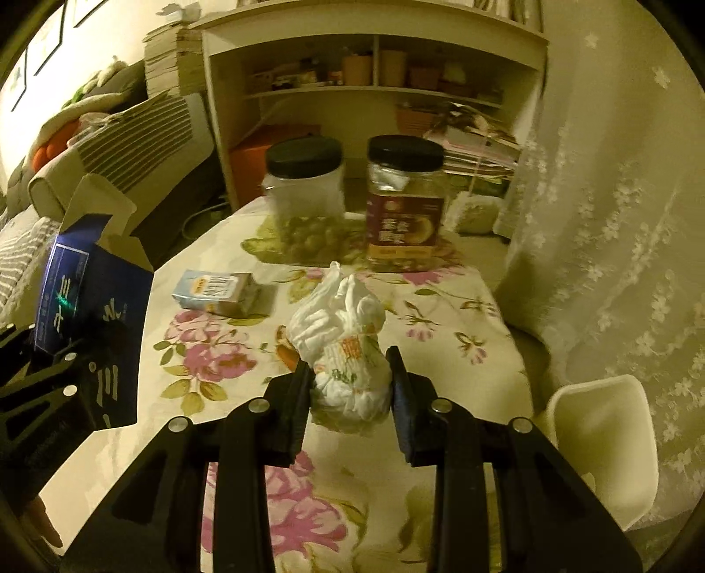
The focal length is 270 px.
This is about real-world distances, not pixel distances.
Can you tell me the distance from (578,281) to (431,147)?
0.408 metres

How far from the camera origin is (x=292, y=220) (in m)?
0.332

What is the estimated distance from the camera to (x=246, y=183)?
32.79 inches

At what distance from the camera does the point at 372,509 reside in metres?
0.172

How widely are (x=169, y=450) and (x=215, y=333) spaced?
27.7 centimetres

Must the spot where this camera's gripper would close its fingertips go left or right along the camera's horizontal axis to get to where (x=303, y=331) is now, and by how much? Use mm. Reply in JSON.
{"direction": "left", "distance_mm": 20}

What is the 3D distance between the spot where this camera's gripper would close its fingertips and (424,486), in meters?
0.161

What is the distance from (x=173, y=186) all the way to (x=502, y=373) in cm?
103.0

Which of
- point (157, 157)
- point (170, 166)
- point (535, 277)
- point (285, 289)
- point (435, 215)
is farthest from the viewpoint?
point (170, 166)

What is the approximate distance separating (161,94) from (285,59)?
480mm

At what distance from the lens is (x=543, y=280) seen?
18.08 inches

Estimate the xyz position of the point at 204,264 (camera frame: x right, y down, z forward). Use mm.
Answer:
(-240, -39, 394)

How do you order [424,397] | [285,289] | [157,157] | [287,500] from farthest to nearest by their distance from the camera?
[157,157] > [285,289] > [287,500] > [424,397]

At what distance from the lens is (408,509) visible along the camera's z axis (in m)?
0.170

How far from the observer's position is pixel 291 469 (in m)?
0.198

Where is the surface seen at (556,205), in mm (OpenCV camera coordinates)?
(369, -151, 373)

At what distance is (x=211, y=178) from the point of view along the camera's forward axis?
980mm

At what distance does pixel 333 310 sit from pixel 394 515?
199 mm

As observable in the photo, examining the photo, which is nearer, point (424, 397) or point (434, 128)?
point (424, 397)

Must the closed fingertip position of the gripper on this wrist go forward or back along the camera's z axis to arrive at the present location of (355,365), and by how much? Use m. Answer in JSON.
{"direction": "back", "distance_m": 0.037}

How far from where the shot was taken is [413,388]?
0.088 m

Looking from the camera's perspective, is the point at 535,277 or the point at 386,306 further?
the point at 535,277

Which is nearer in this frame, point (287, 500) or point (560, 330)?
point (287, 500)

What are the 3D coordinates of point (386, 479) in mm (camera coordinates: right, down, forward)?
(29, 166, 192)

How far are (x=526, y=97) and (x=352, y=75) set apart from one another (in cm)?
60.3

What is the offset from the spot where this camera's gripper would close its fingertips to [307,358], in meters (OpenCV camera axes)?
(-0.018, -0.010, -0.030)

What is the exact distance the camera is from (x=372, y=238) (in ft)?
1.099
